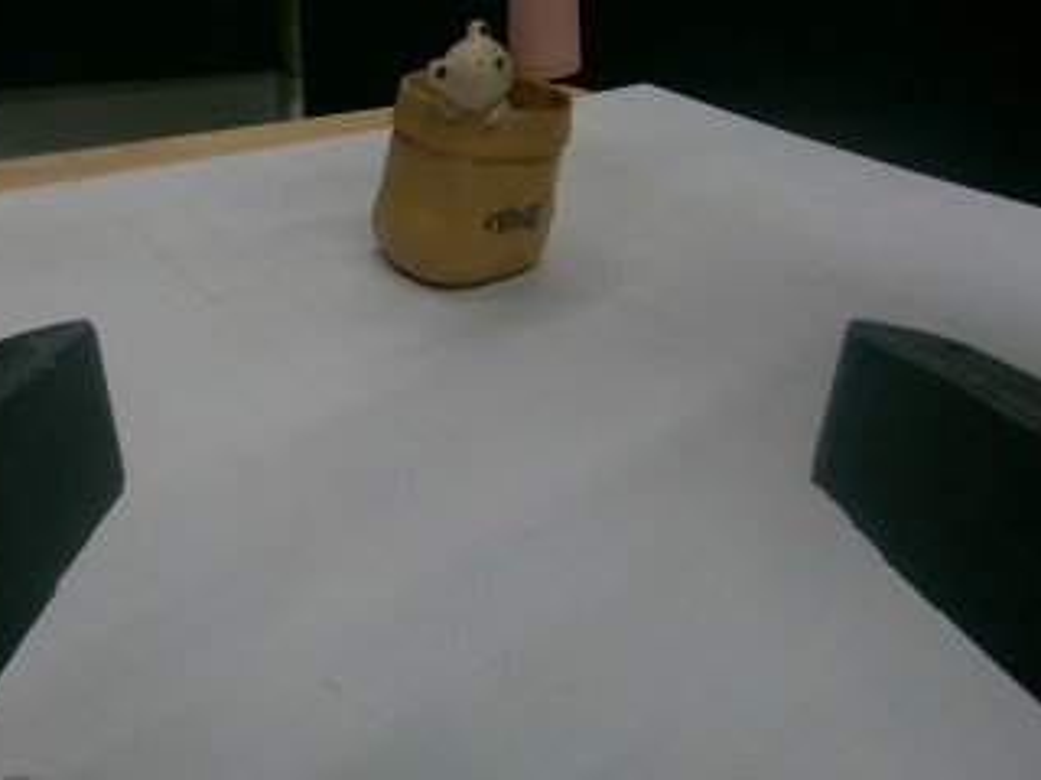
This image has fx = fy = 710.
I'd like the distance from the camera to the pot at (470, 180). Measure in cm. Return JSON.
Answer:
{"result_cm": 28.9}
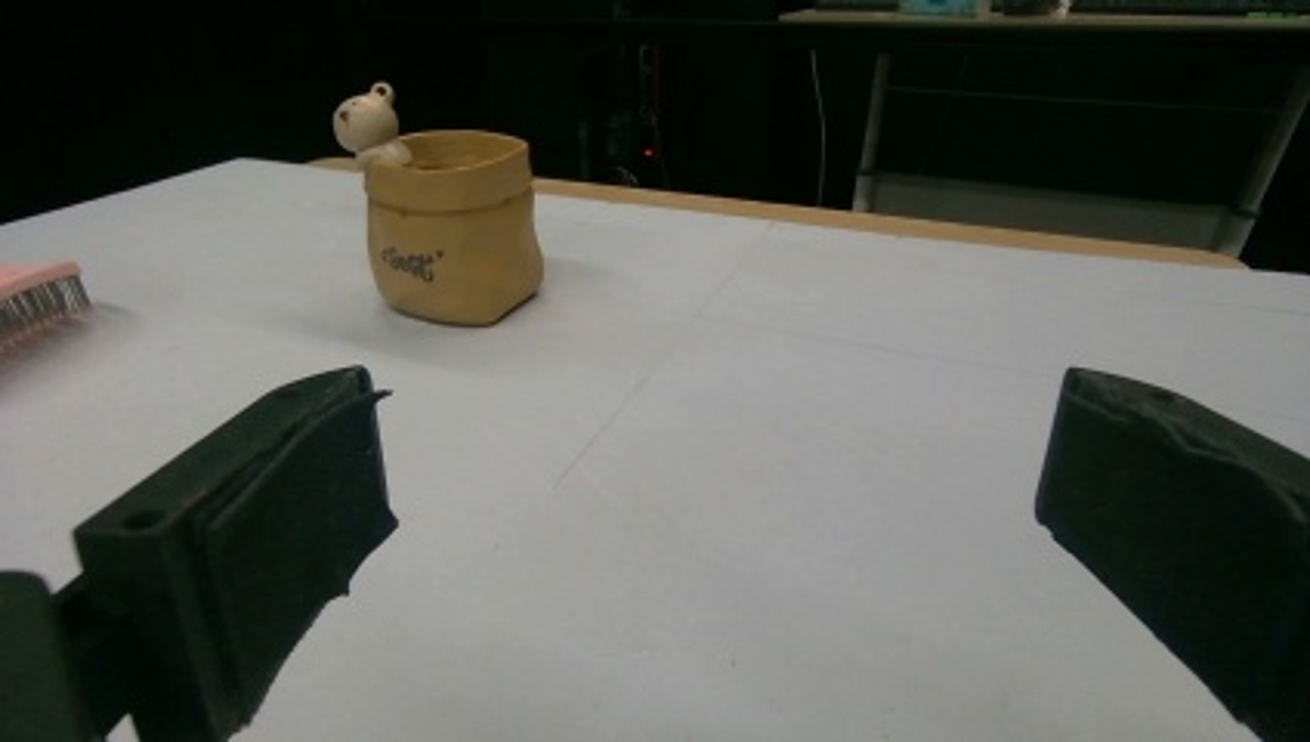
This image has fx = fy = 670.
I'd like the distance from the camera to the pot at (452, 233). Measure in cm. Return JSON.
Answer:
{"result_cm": 29.8}
